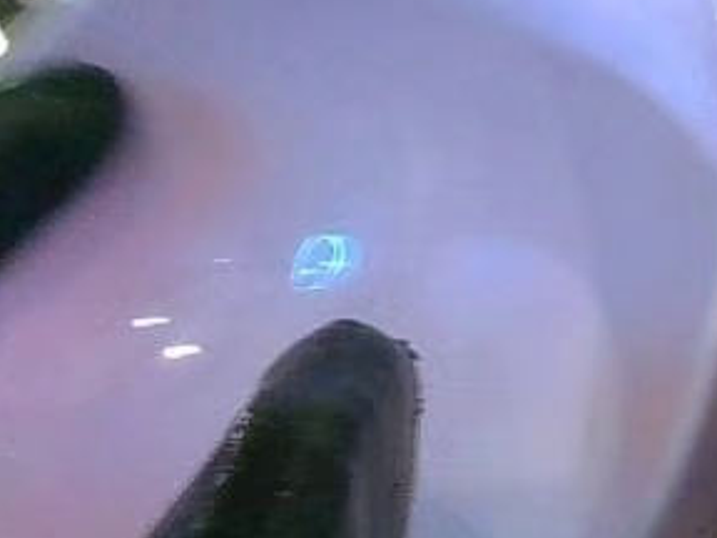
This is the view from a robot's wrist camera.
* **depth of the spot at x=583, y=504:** 0.139 m.
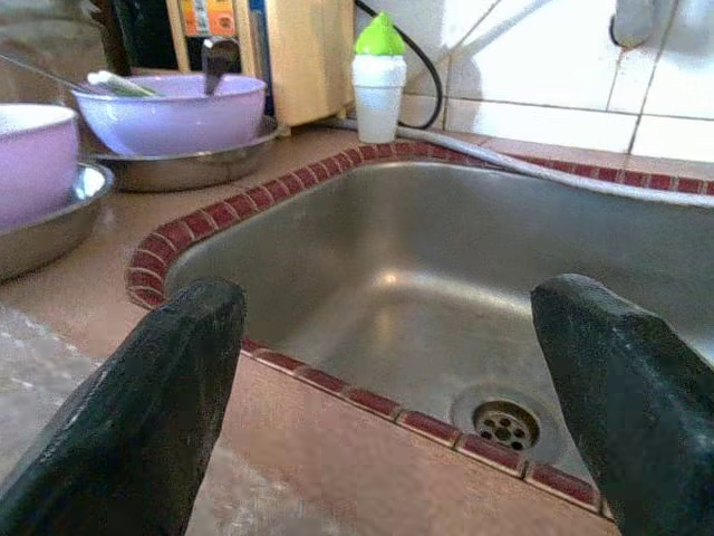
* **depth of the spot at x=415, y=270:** 0.482 m.
